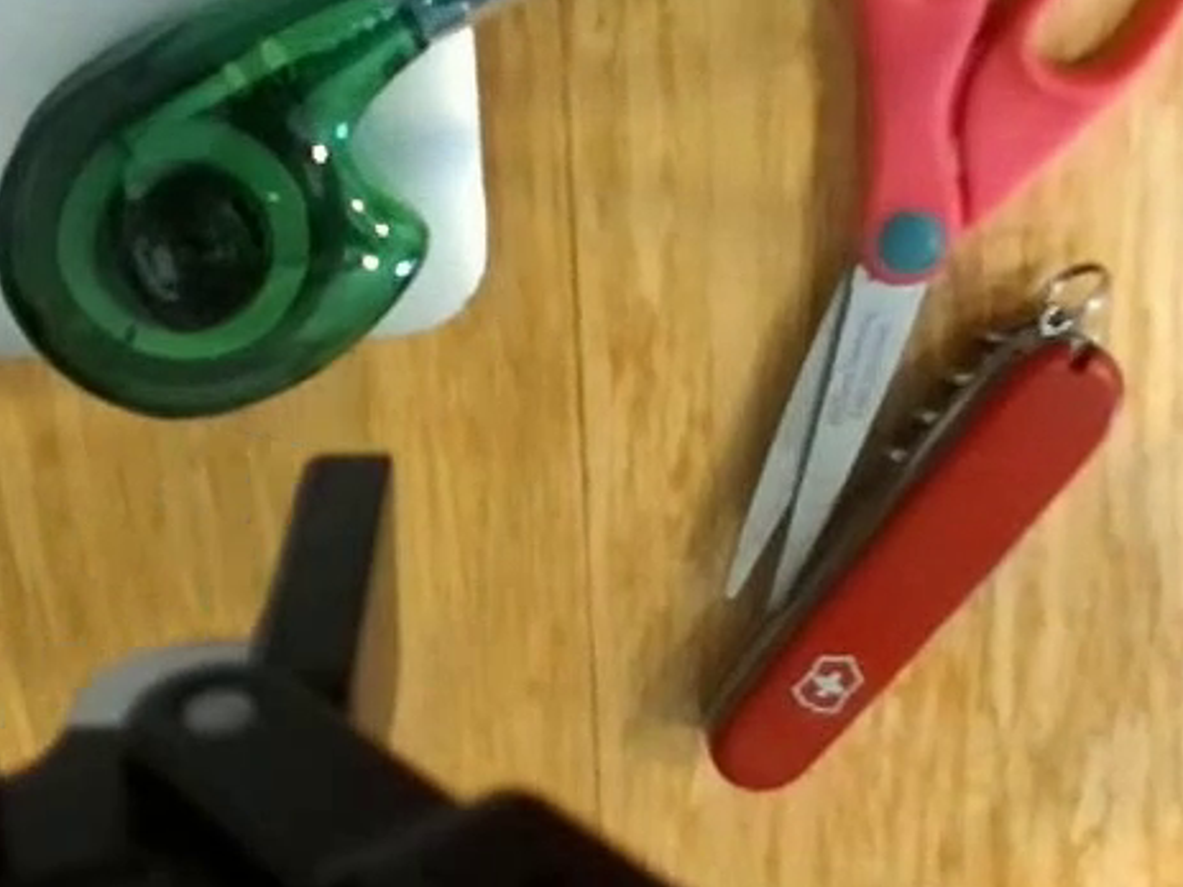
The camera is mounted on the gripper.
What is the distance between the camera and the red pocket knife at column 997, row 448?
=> 27 cm or so.
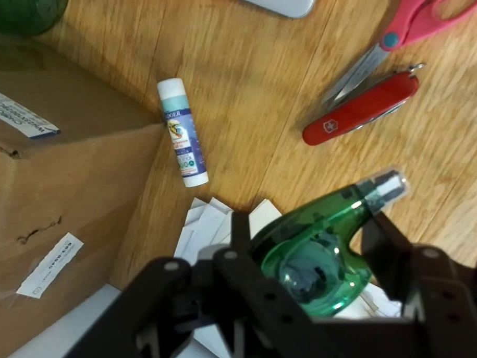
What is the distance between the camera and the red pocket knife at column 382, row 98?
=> 27 cm or so.
